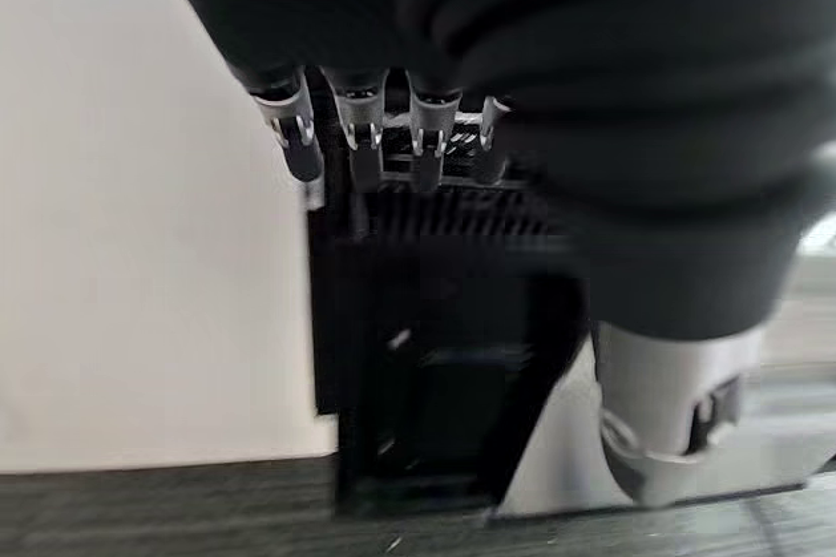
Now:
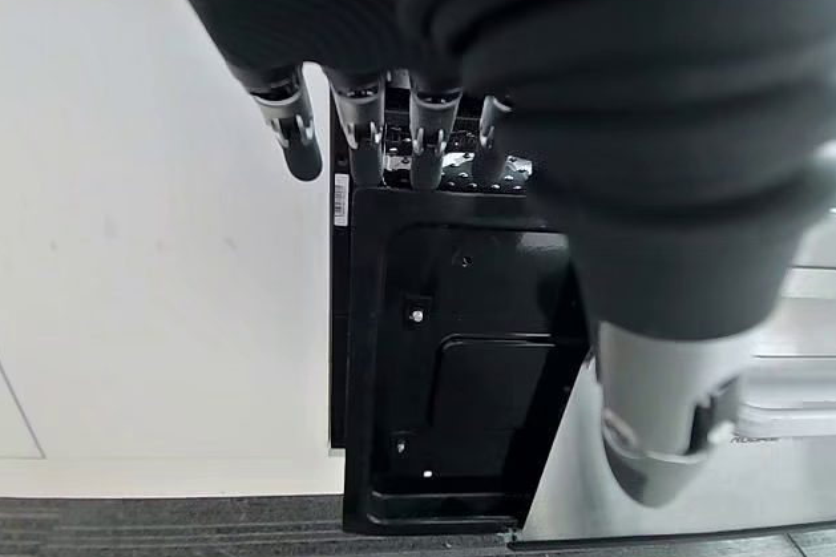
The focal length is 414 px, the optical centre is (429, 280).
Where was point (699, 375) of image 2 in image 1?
on the gripper
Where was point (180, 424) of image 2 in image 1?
[164, 401]
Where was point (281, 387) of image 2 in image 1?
[265, 365]
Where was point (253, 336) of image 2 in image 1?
[234, 318]
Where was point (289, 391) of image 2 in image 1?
[273, 368]
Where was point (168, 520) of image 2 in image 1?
[160, 487]
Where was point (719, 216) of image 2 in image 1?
on the gripper
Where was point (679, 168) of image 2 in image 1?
on the gripper
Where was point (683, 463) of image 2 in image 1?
on the gripper
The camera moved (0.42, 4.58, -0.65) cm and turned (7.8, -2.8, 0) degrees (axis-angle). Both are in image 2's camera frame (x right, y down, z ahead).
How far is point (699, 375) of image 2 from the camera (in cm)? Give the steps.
In image 1: it moves with the camera, so can't triangulate
Depth by eye ≈ 6.0 cm
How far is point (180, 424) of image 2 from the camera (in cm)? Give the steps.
In image 1: (164, 401)
Lens distortion: small
Without the rotation = (164, 401) rotated by (-7.8, 2.8, 0) degrees = (179, 460)
Parallax in y = 460 - 424 = 36 px
Pixels from centre = 460 - 280 = 180 px
Depth = (focal length * move down - pixels from centre * move ahead) / parallax = (414 * 4.58 - 180 * (-0.65)) / 36 = (1896.12 - (-117)) / 36 = 2013.12 / 36 = 55.9 cm
